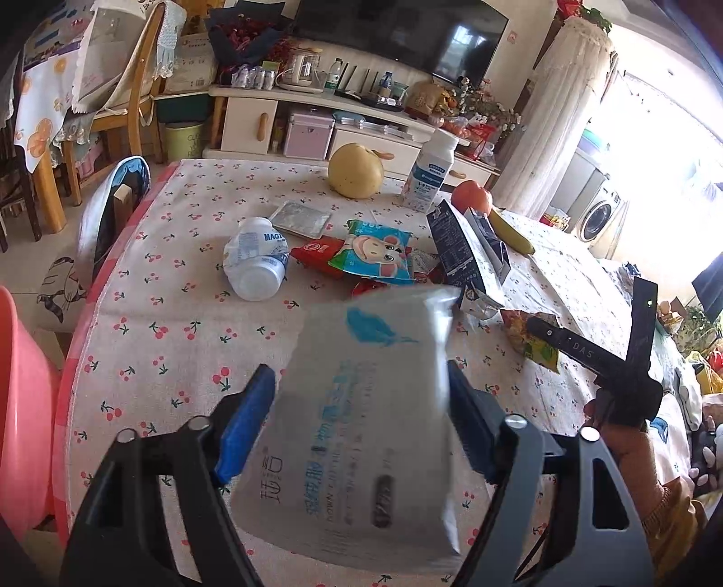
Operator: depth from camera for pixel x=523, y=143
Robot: 55.3 in.
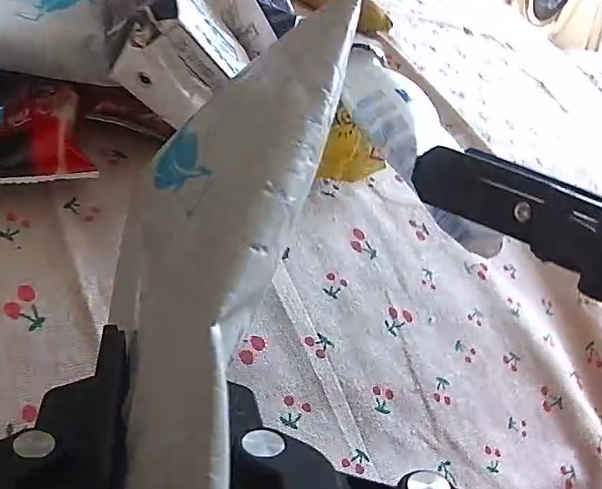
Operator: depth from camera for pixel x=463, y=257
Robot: 11.4 in.
